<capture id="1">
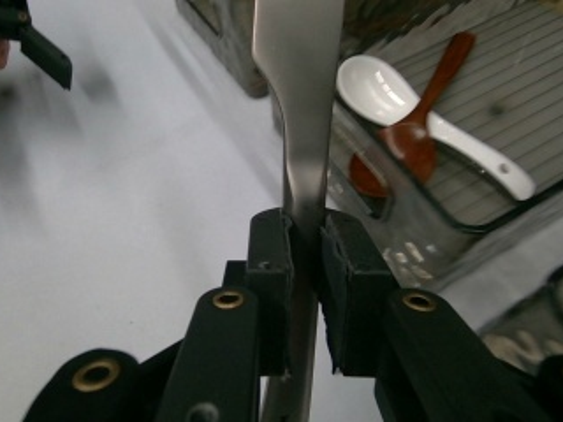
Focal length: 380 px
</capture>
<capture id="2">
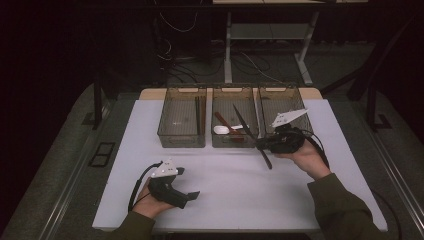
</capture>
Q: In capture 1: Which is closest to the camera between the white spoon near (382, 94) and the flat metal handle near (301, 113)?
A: The flat metal handle is nearer.
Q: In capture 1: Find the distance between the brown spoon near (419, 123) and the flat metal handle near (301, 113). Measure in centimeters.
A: Looks like 16.1 cm.
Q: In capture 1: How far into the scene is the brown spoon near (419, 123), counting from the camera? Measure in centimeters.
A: Its depth is about 22.7 cm.
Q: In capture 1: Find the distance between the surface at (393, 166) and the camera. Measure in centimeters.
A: 14.9 cm, roughly.
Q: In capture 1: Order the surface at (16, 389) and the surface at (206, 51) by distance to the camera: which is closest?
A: The surface at (16, 389), by the look of it.
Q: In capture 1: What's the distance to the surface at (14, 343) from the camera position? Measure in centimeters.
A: Roughly 19.6 cm.
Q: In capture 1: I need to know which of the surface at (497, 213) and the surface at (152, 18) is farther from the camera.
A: It would be the surface at (152, 18).
